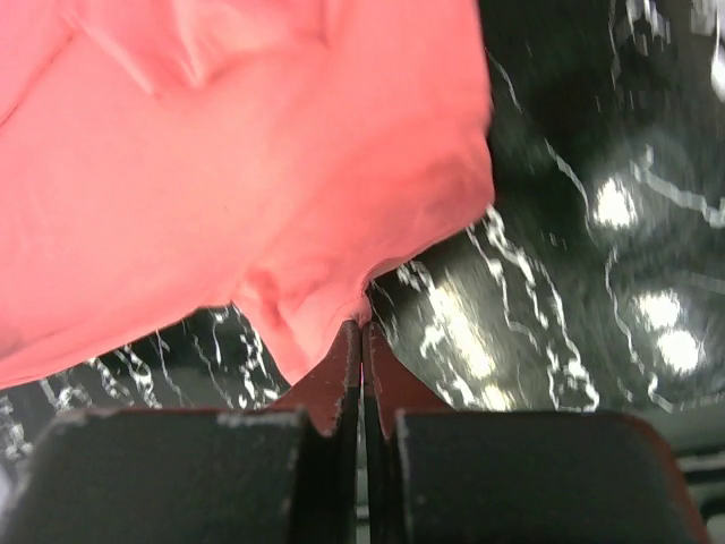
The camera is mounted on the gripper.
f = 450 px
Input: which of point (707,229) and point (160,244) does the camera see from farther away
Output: point (160,244)
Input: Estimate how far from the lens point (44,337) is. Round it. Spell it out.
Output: forty-five centimetres
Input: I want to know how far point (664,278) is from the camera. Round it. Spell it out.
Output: twenty-one centimetres
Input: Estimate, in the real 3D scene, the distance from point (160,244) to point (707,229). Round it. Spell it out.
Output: thirty-four centimetres
